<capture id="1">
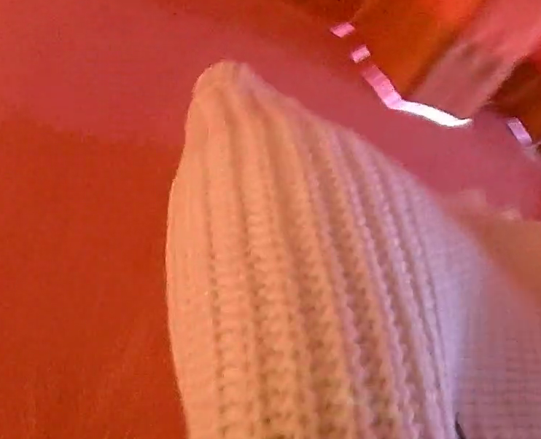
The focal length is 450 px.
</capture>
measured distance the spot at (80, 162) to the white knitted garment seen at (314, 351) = 17 centimetres.
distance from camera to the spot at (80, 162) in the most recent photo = 21 centimetres.
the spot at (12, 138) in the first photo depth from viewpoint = 21 centimetres.
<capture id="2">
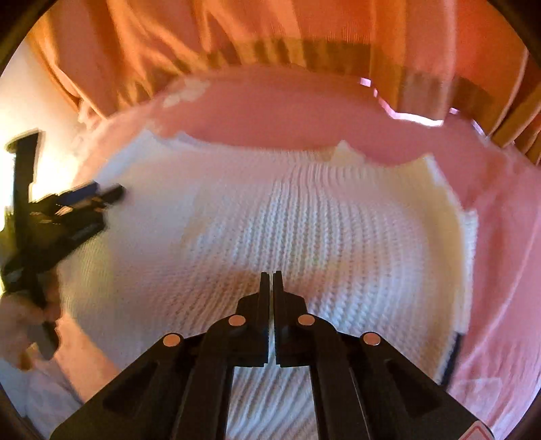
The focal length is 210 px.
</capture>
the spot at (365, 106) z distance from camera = 24 centimetres.
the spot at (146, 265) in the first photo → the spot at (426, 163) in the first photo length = 23 centimetres.
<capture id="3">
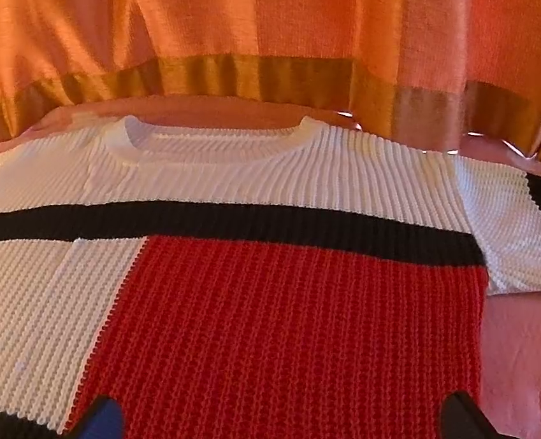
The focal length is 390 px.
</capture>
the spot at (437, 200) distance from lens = 31 centimetres.
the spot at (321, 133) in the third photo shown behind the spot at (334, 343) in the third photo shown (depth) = 18 centimetres.
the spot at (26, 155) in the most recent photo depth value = 41 centimetres.
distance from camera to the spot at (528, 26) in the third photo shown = 34 centimetres.
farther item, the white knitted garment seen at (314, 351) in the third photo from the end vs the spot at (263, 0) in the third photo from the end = The spot at (263, 0) in the third photo from the end.
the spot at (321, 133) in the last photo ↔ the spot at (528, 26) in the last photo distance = 28 centimetres.
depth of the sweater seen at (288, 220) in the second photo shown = 15 centimetres.
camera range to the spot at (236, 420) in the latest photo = 18 centimetres.
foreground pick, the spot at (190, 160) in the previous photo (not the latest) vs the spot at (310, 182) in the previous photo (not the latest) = The spot at (310, 182) in the previous photo (not the latest).
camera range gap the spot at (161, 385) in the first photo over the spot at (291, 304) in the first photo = 7 centimetres.
